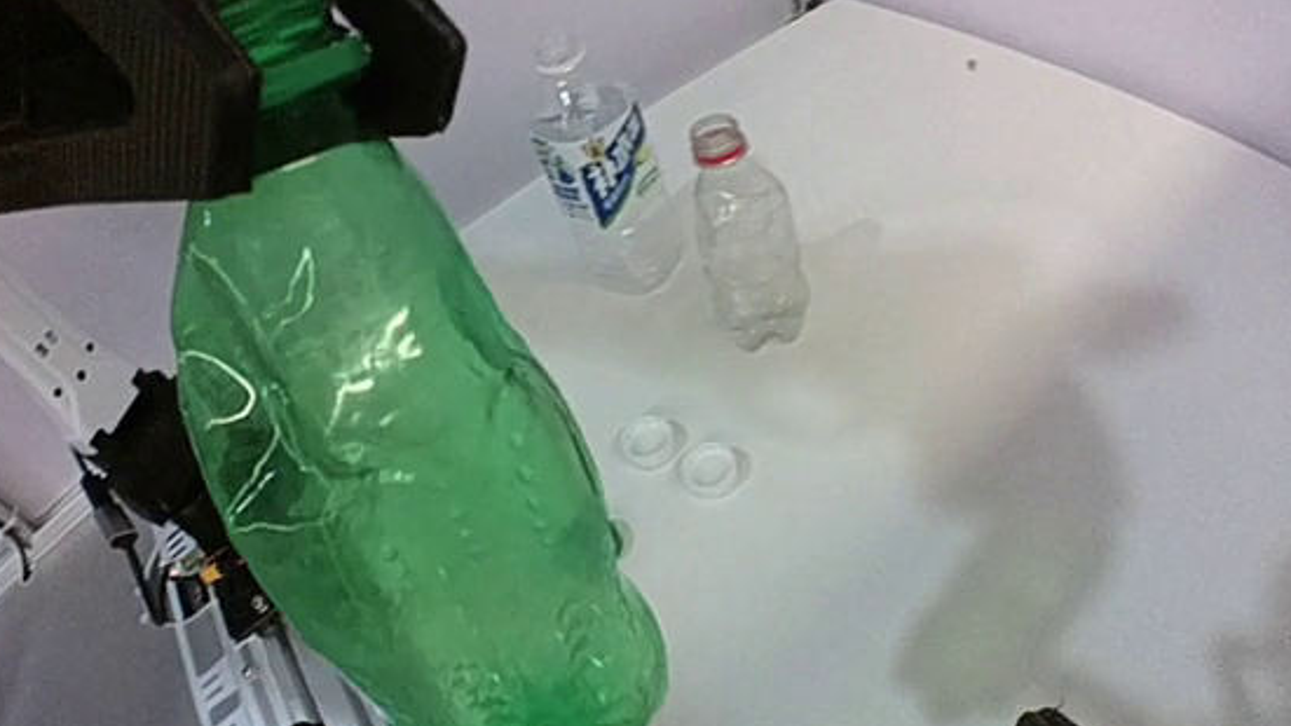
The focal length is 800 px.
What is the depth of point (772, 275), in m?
0.465
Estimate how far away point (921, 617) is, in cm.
37.1
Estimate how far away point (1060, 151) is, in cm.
56.0
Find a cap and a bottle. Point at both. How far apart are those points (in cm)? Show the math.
Cap: at (720, 144), depth ≈ 41.4 cm
Bottle: at (746, 228), depth ≈ 44.0 cm
Offset across the image ≈ 4.4 cm
Depth offset = 44.0 - 41.4 = 2.6 cm
Total distance = √(offset across the image² + depth offset²) = √(4.4² + 2.6²) = 5.1 cm
